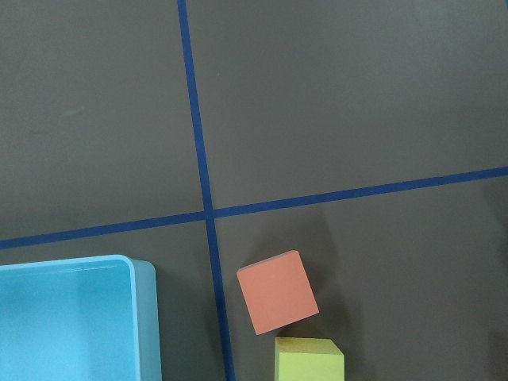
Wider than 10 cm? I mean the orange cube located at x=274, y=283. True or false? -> False.
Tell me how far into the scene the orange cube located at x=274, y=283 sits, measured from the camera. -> Around 35.0 cm.
